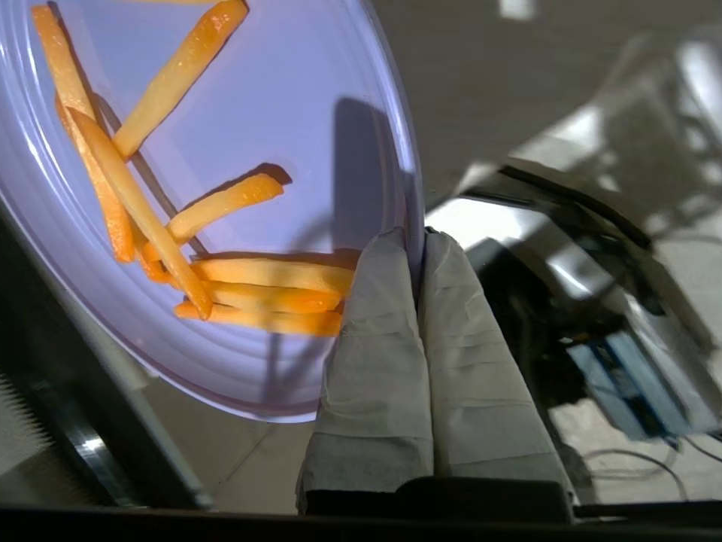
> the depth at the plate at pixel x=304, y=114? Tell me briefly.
Roughly 13.4 centimetres from the viewpoint.
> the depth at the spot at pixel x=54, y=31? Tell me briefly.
Roughly 16.3 centimetres from the viewpoint.
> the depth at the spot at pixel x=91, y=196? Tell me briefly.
Roughly 19.6 centimetres from the viewpoint.
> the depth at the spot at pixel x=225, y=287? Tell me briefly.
Roughly 16.9 centimetres from the viewpoint.
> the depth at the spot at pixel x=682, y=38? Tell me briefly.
Roughly 15.4 centimetres from the viewpoint.
